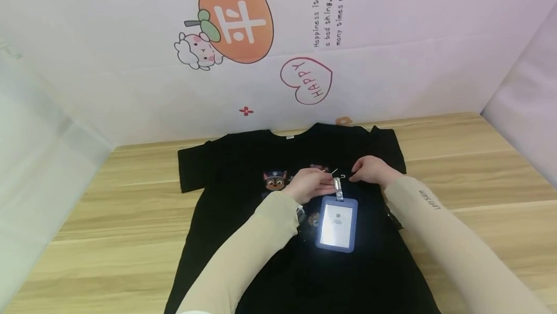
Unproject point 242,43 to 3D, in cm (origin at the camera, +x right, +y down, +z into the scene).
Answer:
(-6.7, -23.7, 47.3)

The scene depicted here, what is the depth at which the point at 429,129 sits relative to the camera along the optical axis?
61.7 cm

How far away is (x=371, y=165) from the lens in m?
0.45

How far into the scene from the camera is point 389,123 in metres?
0.64

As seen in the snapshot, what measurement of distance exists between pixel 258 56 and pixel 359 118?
314mm

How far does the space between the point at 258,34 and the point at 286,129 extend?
277 millimetres

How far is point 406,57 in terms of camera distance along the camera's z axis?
50.6 cm

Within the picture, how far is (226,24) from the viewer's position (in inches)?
17.48

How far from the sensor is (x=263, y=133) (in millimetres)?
682

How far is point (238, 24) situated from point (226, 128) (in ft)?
0.98

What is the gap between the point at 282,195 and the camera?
0.42m

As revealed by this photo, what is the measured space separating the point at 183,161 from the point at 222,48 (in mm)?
318

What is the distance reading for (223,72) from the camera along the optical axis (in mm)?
535

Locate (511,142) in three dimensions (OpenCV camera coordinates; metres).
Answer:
(0.543, -0.037, 0.553)

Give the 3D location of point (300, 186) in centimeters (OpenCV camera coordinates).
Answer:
(3.8, 5.8, 43.7)

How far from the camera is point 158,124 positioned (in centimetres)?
66.2
